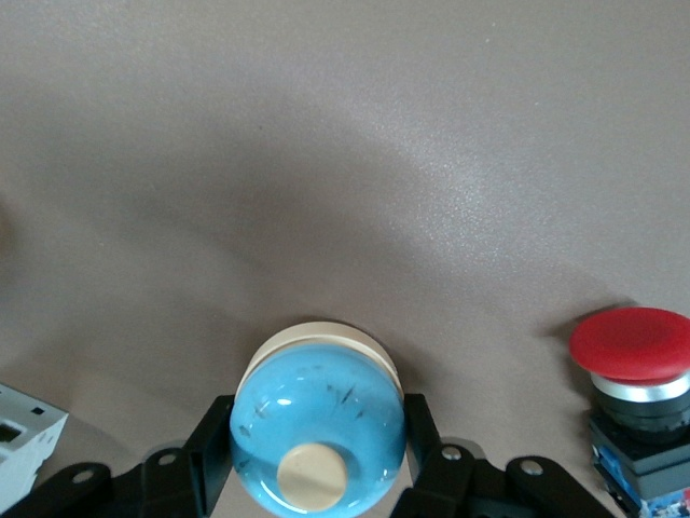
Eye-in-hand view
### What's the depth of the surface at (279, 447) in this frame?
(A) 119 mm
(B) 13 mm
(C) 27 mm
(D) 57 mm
A

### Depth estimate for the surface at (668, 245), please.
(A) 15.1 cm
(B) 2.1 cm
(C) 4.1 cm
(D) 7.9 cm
A

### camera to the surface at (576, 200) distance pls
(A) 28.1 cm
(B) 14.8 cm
B

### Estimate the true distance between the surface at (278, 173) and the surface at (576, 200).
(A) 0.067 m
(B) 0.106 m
B

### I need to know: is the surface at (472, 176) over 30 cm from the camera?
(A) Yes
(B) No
B

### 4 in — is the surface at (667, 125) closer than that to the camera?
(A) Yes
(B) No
B

